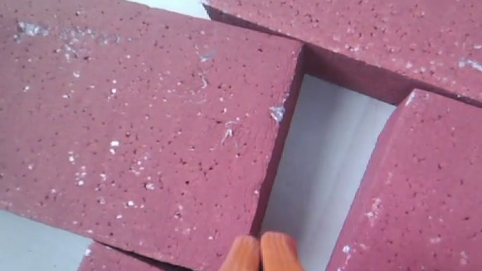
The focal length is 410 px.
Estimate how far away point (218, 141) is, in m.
0.194
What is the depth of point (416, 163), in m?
0.183
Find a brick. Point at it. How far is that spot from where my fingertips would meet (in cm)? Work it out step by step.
Where the fingertips would meet: at (261, 266), depth ≈ 12.0 cm
Brick: at (143, 137), depth ≈ 19.8 cm
Ahead = object depth − fingertip depth = 19.8 − 12.0 = 7.8 cm
Right of the fingertips ≈ -5.8 cm
Down from the fingertips ≈ -4.2 cm
Straight-line distance = √(ahead² + right² + down²) = √(7.8² + (-5.8)² + (-4.2)²) = 10.6 cm
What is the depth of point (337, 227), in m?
0.229
